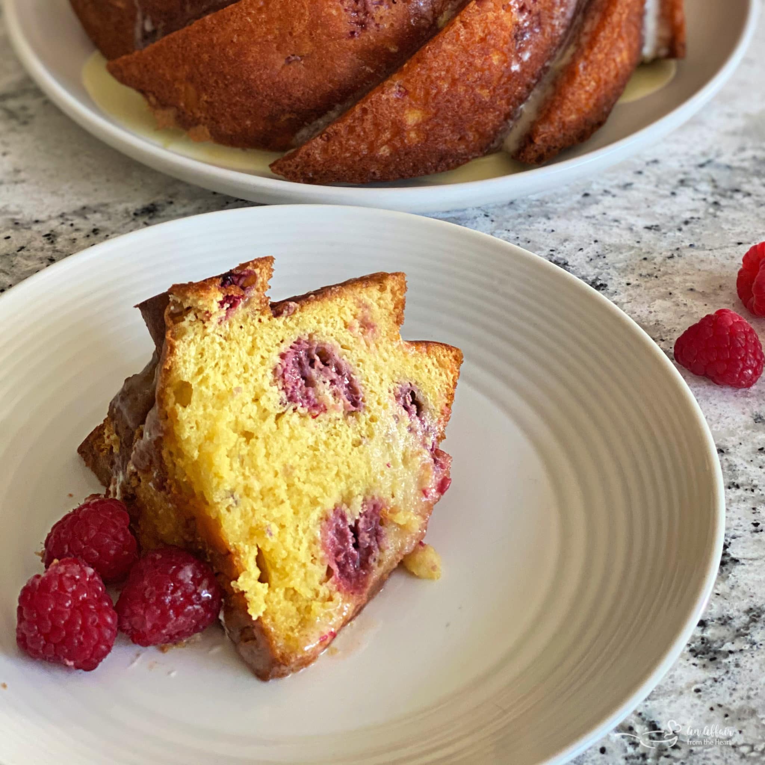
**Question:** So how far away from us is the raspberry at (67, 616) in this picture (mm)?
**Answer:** 256 mm.

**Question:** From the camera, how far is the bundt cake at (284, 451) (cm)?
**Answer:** 28.1 cm.

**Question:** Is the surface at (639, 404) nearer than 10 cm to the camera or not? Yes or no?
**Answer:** No.

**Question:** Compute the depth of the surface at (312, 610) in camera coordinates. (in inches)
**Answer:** 10.7 in.

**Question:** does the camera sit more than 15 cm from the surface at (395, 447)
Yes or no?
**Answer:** Yes.

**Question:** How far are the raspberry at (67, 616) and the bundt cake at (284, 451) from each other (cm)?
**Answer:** 5.7 cm.

